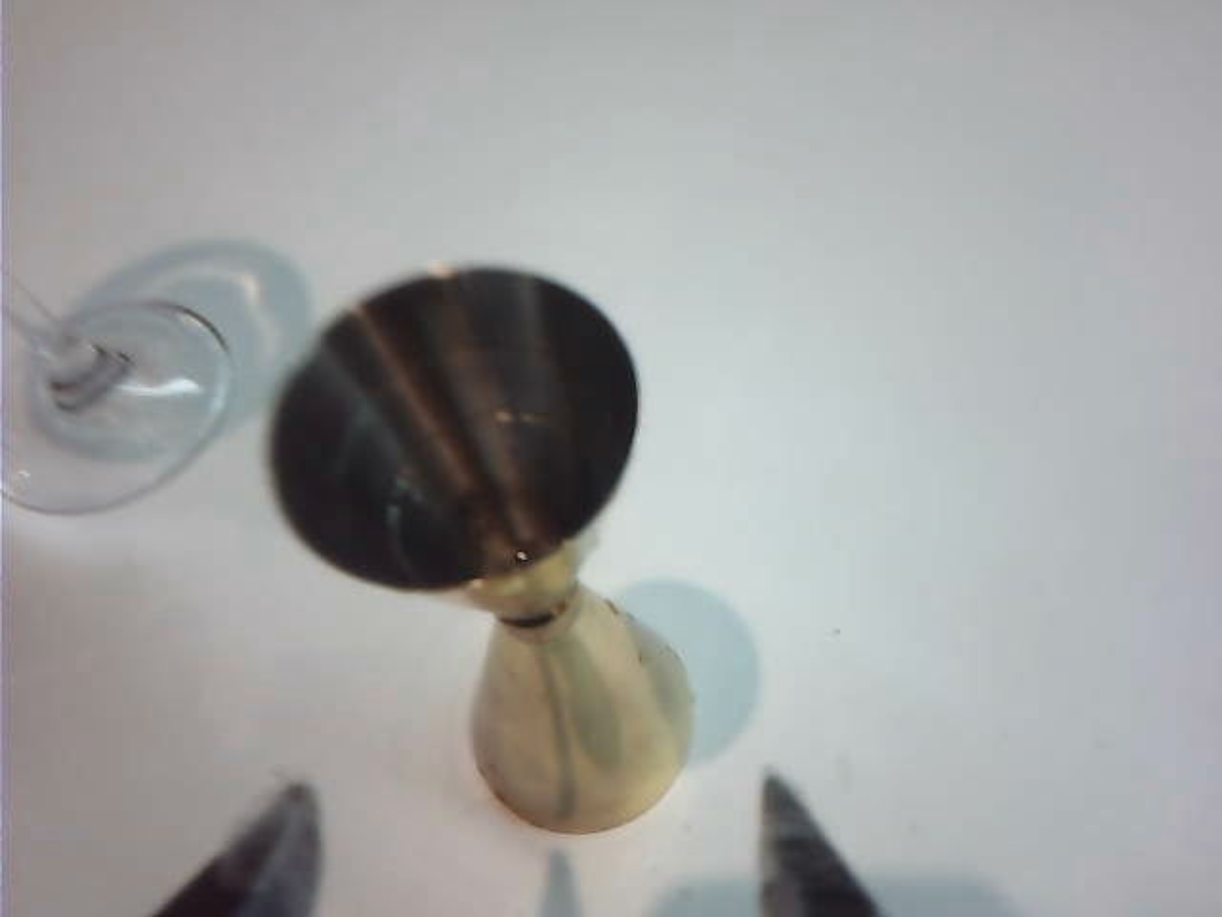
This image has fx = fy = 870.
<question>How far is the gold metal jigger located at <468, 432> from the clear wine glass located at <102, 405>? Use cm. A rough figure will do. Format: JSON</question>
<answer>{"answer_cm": 18}</answer>
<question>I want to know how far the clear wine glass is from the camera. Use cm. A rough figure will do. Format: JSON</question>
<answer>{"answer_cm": 25}</answer>
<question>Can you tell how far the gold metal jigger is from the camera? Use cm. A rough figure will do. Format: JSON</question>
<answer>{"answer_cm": 12}</answer>
